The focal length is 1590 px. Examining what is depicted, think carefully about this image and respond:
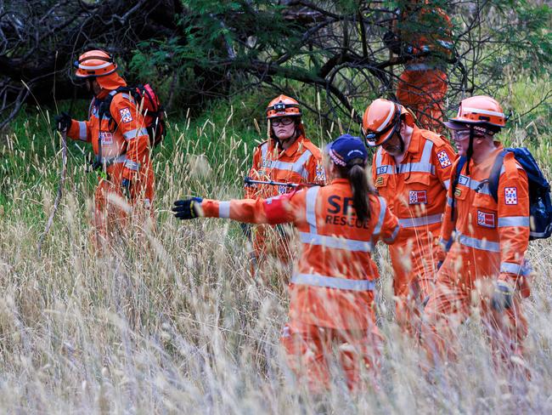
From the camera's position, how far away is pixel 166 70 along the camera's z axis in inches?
715

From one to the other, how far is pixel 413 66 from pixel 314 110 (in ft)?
3.62

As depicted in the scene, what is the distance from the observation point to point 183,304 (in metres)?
10.9

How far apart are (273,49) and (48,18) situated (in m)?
3.91

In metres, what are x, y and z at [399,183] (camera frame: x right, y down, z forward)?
(0.82, -0.16, 10.50)

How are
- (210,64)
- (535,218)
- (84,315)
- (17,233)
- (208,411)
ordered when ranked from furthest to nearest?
(210,64)
(17,233)
(84,315)
(535,218)
(208,411)

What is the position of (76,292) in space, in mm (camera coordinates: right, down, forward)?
(-1421, 600, 11281)

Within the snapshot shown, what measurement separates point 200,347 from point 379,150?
2.10 metres

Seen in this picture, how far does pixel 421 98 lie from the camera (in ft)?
53.3

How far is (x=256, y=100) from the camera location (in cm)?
1853

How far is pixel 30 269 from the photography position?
466 inches

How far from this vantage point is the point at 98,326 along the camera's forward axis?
9703 mm

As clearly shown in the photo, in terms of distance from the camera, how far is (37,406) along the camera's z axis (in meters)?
8.54

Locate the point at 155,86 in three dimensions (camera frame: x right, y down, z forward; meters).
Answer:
(-1.49, -1.50, 19.72)

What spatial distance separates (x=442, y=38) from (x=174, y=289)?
521 cm

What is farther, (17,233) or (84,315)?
(17,233)

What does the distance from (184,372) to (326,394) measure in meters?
2.40

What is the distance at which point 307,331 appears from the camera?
25.9ft

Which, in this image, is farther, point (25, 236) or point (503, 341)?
point (25, 236)

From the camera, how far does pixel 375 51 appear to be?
644 inches

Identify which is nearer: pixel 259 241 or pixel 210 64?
pixel 259 241

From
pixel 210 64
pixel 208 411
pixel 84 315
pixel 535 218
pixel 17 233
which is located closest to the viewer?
pixel 208 411

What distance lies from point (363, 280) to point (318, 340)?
39 cm
